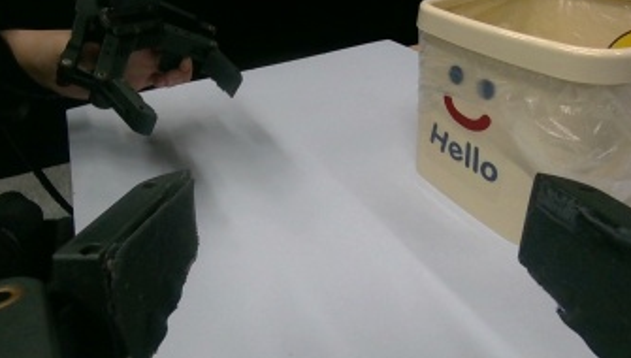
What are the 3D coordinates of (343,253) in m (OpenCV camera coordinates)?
(0.021, 0.054, 0.300)

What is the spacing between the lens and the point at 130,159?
420mm

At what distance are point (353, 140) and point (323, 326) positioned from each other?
0.732 ft

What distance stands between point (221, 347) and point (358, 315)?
85 millimetres

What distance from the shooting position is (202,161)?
411mm

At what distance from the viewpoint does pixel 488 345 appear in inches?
9.23

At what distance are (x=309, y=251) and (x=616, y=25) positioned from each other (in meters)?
0.299

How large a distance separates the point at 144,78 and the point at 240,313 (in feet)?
0.758

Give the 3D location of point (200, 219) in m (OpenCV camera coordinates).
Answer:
(-0.095, 0.033, 0.339)

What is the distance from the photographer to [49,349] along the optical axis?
4.8 centimetres

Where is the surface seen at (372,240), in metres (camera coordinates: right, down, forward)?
(0.043, 0.046, 0.309)

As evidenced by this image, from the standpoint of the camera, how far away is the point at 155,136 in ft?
1.500

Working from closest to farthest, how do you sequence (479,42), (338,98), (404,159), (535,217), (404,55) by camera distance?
(535,217) → (479,42) → (404,159) → (338,98) → (404,55)

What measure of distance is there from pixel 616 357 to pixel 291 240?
25.4 cm

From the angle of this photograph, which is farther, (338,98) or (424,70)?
(338,98)

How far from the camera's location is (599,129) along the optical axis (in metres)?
0.227

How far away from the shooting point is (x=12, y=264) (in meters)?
0.275

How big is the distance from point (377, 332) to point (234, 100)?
366mm

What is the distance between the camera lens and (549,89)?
0.232 m

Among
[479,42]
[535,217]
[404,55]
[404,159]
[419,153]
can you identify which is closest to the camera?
[535,217]

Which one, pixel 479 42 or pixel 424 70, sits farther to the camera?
pixel 424 70

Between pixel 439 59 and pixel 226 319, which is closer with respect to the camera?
pixel 226 319

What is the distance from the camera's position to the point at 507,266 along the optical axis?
280 mm
